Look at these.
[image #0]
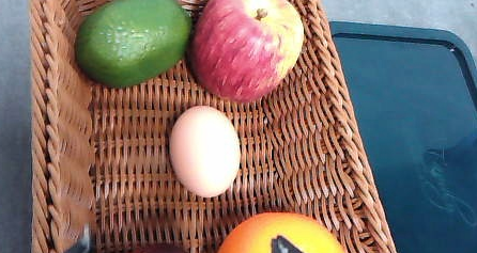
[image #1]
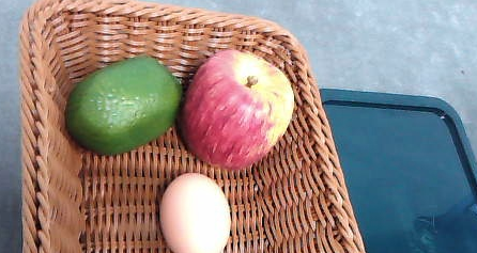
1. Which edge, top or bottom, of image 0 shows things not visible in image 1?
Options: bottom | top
bottom
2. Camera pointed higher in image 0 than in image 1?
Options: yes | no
no
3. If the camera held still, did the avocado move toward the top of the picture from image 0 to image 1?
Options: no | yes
no
